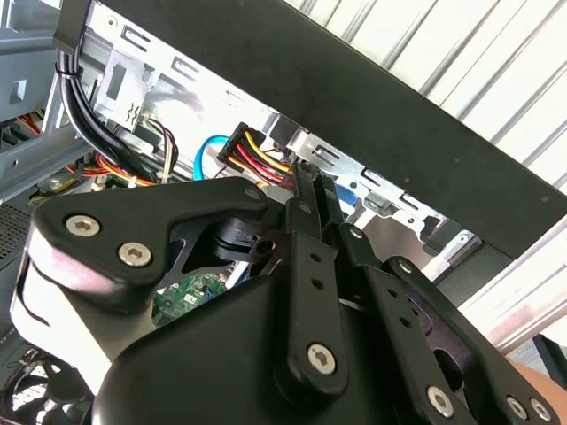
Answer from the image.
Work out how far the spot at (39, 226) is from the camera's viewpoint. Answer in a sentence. The spot at (39, 226) lies at roughly 6.6 centimeters from the camera.
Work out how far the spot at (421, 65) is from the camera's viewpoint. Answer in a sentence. The spot at (421, 65) lies at roughly 28.7 centimeters from the camera.
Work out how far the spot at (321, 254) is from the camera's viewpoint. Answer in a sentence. The spot at (321, 254) lies at roughly 9.5 centimeters from the camera.
